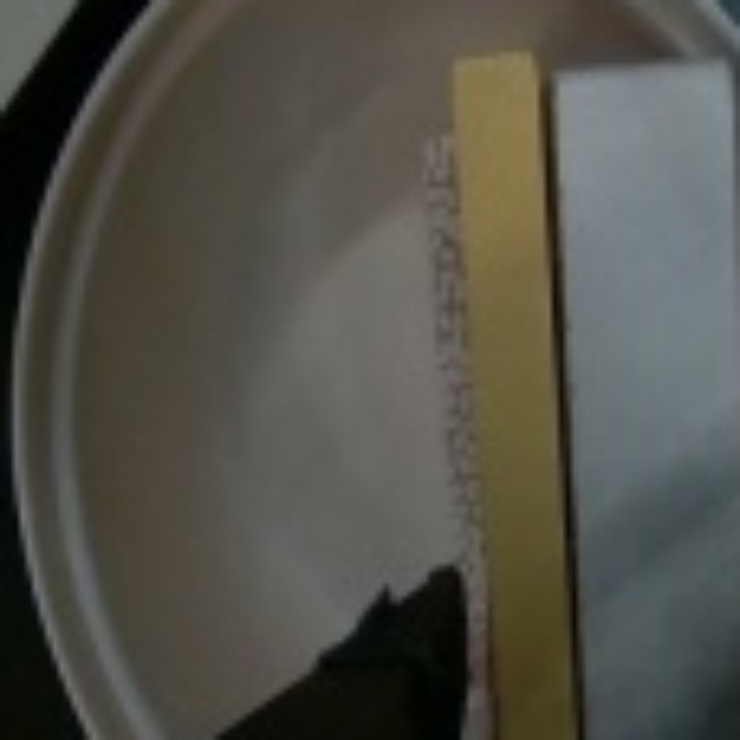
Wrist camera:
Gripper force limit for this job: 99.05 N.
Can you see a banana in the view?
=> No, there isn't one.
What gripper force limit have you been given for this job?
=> My gripper force limit for this job is 99.05 N.
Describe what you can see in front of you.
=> I see a pale, round container or dish with a raised rim, in dim light. A long yellow strip and a wider grey-white panel stretch down the right side, with a thin speckled edge along the left of the strip. A dark, jagged shape pokes in from the bottom.
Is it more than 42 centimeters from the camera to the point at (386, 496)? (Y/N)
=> N
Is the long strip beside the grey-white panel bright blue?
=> No, the long strip beside the grey-white panel is yellow.
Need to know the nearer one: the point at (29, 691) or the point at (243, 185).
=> The point at (243, 185)
